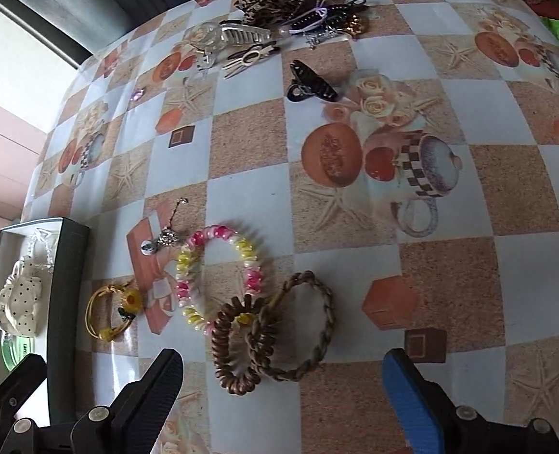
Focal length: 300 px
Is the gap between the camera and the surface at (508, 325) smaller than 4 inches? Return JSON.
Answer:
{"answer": false}
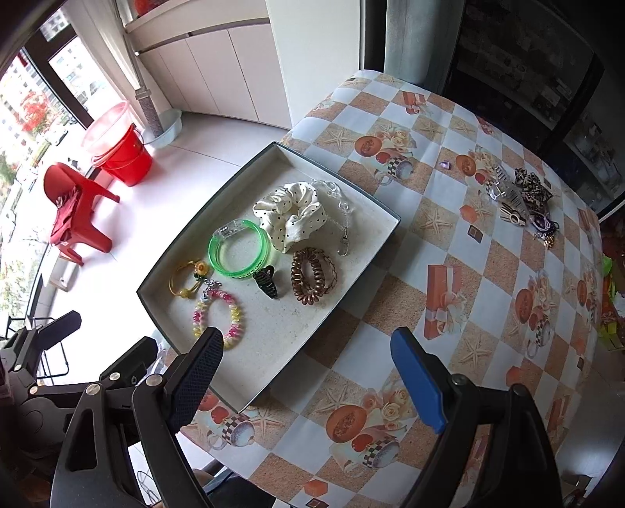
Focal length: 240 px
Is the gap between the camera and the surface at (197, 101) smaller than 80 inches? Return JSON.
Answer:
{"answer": true}
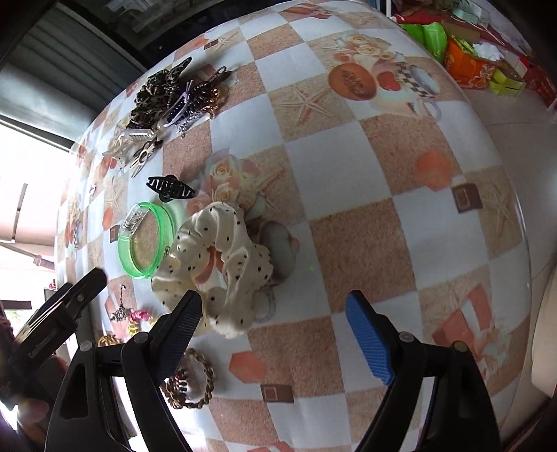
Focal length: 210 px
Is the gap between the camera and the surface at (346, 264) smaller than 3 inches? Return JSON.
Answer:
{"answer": false}
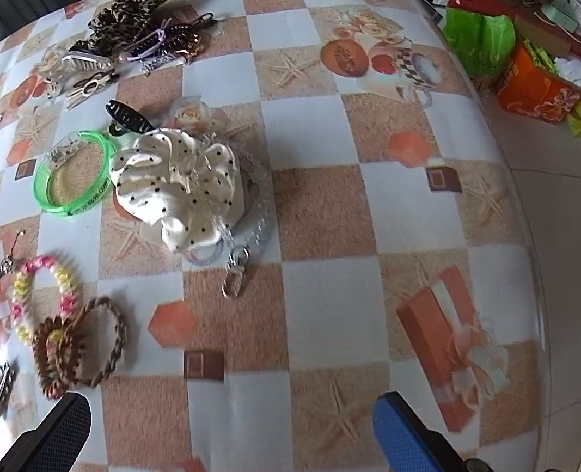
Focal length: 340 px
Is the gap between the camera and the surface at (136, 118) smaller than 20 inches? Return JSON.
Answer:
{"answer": true}
